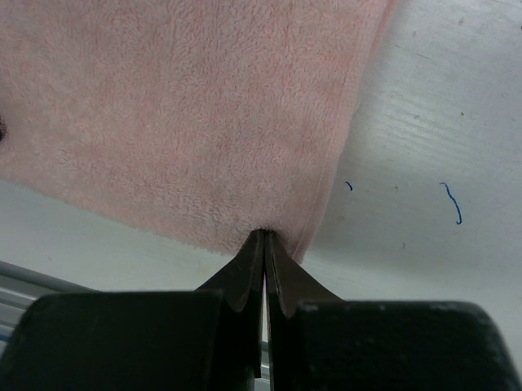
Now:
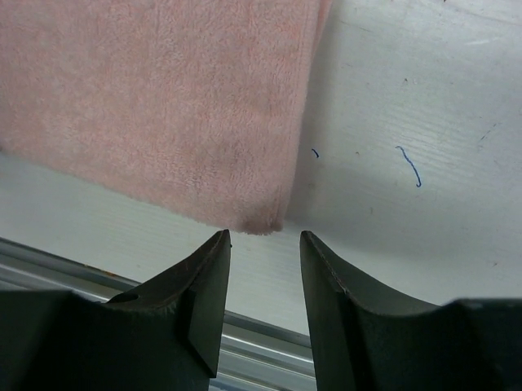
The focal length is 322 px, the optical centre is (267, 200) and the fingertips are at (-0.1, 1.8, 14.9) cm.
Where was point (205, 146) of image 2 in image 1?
[224, 180]
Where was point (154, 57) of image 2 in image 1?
[167, 80]
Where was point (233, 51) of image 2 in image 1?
[264, 79]
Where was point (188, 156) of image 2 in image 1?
[203, 189]
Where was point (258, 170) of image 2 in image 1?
[283, 206]
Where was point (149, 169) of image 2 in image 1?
[159, 202]
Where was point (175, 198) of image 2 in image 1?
[189, 230]
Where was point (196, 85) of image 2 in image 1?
[216, 114]
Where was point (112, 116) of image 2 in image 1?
[114, 142]
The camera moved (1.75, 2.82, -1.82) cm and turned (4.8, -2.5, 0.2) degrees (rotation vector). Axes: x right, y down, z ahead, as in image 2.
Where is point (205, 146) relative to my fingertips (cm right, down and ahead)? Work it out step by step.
In image 1: (224, 180)
Lens distortion: small
Corrected for the turn = (224, 180) rotated by (-4.8, 2.5, -0.2) degrees = (238, 207)
Parallax in y = 207 − 146 = 61 px
Pixels from centre = 207 − 200 = 7 px
Depth = (focal length × move down − pixels from centre × move ahead) ÷ parallax = (322 × 2.82 − 7 × (-1.82)) ÷ 61 = (908.04 − (-12.74)) ÷ 61 = 920.78 ÷ 61 = 15.1 cm
Right of the camera = (x − centre x) × depth ÷ focal length = (205 − 267) × 15.1 ÷ 322 = -2.9 cm
Down from the camera = (y − centre y) × depth ÷ focal length = (146 − 200) × 15.1 ÷ 322 = -2.5 cm
Offset = (right, down, depth) − fingertips = (-2.9, -2.5, 15.1) − (-0.1, 1.8, 14.9) = (-2.8, -4.3, 0.2) cm
Between the fingers? no
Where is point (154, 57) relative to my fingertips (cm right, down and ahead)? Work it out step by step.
In image 1: (167, 80)
Lens distortion: small
Corrected for the turn = (167, 80) rotated by (-4.8, 2.5, -0.2) degrees = (184, 111)
Parallax in y = 111 − 57 = 54 px
Pixels from centre = 111 − 200 = -89 px
Depth = (focal length × move down − pixels from centre × move ahead) ÷ parallax = (322 × 2.82 − (-89) × (-1.82)) ÷ 54 = (908.04 − 161.98) ÷ 54 = 746.06 ÷ 54 = 13.8 cm
Right of the camera = (x − centre x) × depth ÷ focal length = (154 − 267) × 13.8 ÷ 322 = -4.8 cm
Down from the camera = (y − centre y) × depth ÷ focal length = (57 − 200) × 13.8 ÷ 322 = -6.1 cm
Offset = (right, down, depth) − fingertips = (-4.8, -6.1, 13.8) − (-0.1, 1.8, 14.9) = (-4.7, -7.9, -1.1) cm
Between the fingers? no
